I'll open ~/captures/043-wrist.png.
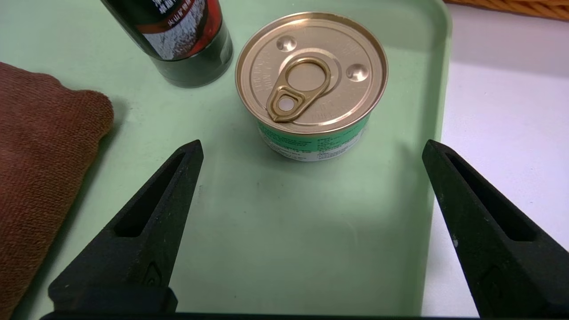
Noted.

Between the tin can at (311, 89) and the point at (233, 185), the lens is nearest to the tin can at (311, 89).
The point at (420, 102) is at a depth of 6.2 inches.
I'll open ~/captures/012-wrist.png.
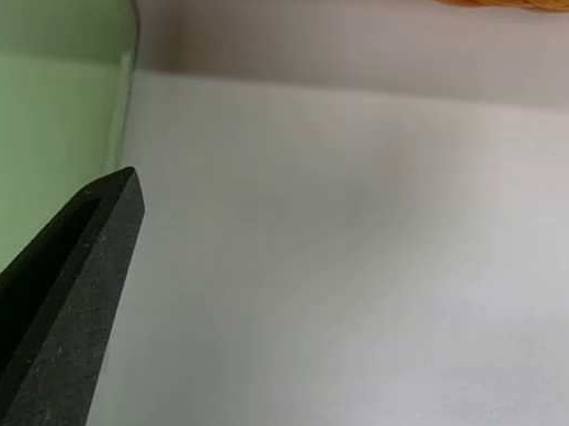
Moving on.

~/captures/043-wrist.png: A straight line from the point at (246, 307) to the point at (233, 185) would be 2.2 inches long.
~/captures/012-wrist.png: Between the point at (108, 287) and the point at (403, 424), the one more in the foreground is the point at (108, 287).
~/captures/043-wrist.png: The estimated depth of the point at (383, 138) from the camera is 6.0 inches.
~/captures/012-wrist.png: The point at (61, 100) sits 11.2 inches from the camera.
